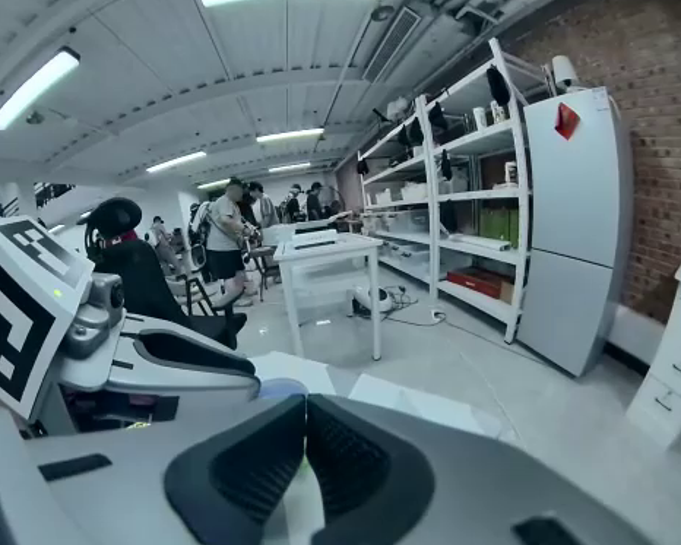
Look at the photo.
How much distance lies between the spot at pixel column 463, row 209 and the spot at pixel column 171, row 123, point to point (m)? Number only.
4.253
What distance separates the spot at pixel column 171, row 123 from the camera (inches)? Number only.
97.8
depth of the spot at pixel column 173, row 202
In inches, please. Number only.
170.9
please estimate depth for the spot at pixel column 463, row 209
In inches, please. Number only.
93.0
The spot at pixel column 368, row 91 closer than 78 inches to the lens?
No.
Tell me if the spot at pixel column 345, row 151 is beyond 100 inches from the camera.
Yes.
